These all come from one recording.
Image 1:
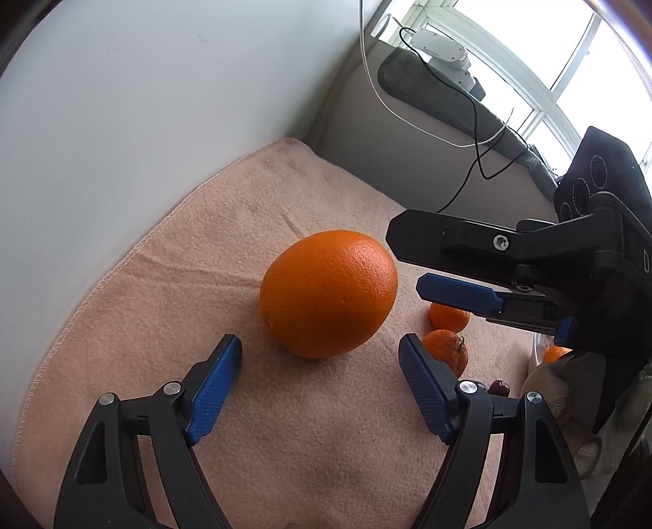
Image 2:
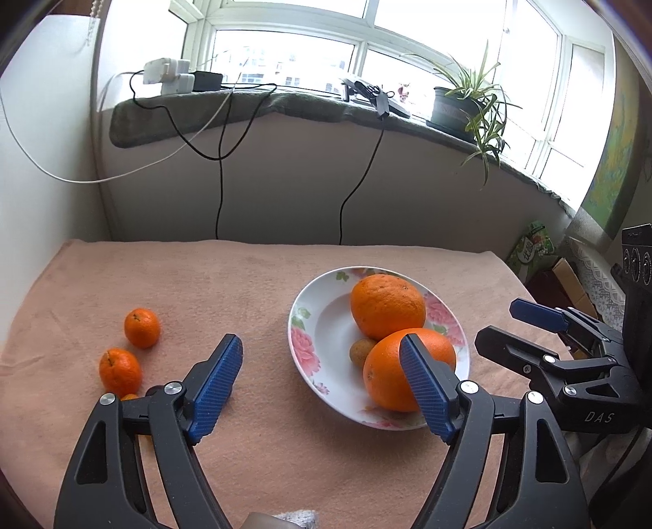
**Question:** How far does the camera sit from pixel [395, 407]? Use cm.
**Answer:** roughly 15.1 centimeters

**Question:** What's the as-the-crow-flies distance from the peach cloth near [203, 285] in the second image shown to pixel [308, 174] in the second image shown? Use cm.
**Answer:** roughly 26.5 centimeters

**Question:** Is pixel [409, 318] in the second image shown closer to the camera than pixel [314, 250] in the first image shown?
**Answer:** no

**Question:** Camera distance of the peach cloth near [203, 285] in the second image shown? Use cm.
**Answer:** roughly 25.5 centimeters

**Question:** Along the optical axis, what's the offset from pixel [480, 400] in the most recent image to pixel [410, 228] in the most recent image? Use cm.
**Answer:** roughly 48.3 centimeters

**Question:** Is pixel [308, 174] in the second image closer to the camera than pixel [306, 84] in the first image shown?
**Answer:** no

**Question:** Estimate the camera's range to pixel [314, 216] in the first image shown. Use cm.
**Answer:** roughly 21.1 centimeters

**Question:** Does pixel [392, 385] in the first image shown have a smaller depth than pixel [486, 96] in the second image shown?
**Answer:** yes

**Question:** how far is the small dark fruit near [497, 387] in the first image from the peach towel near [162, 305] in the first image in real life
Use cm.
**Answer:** roughly 26.3 centimeters

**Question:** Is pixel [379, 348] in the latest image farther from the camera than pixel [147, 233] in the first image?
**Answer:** yes

